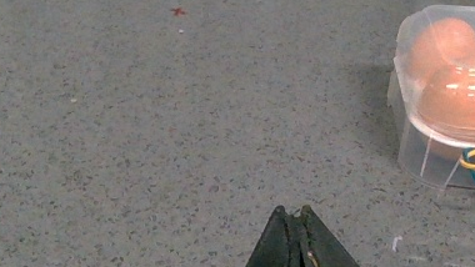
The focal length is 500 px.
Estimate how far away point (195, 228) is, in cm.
22.9
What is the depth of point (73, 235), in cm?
22.2
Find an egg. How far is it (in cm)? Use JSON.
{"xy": [450, 40], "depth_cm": 27.5}
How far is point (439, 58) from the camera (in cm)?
26.7
